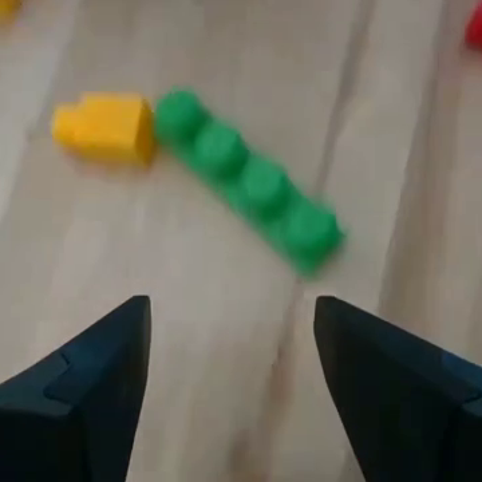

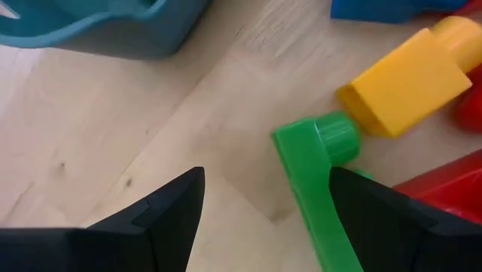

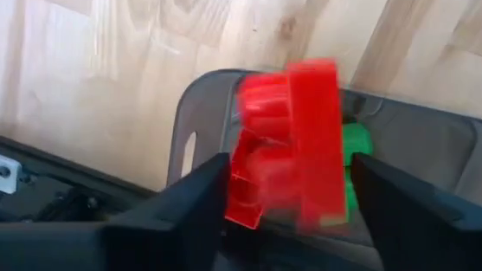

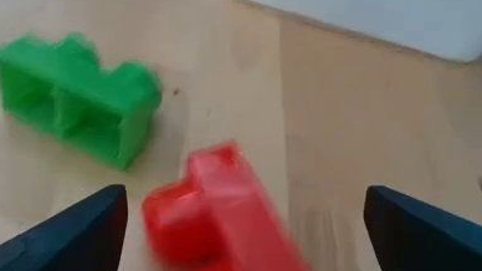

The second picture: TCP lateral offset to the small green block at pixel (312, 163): 2.1 centimetres to the right.
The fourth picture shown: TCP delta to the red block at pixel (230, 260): 0.4 centimetres to the left, 1.9 centimetres down, 0.3 centimetres forward.
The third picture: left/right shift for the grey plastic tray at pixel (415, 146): 10.1 centimetres to the right.
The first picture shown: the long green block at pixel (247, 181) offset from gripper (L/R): 1.9 centimetres to the right.
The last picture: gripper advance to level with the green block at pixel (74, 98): 5.9 centimetres.
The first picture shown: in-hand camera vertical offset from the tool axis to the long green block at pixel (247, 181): 1.0 centimetres up.
